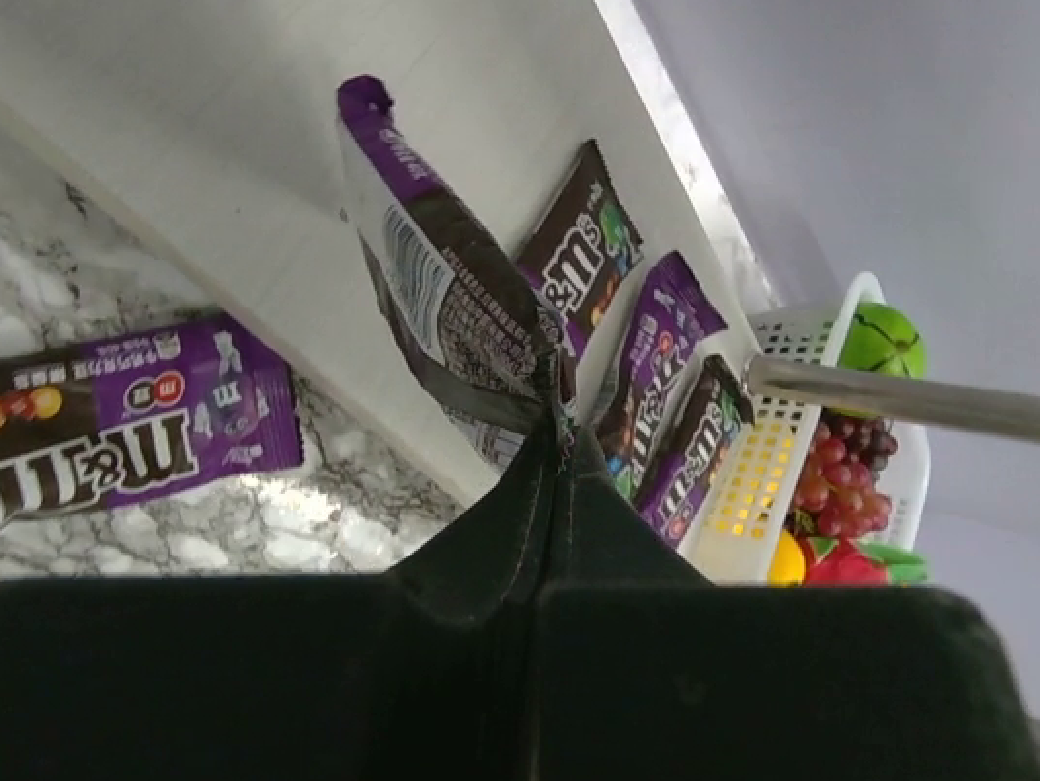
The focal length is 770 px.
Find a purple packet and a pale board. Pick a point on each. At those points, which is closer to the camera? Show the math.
Purple packet: pixel (155, 414), depth ≈ 25.5 cm
Pale board: pixel (147, 45), depth ≈ 19.0 cm
Compare the depths: 19.0 < 25.5
Answer: pale board
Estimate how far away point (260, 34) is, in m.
0.212
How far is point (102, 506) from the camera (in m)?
0.243
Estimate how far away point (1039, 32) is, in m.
0.379
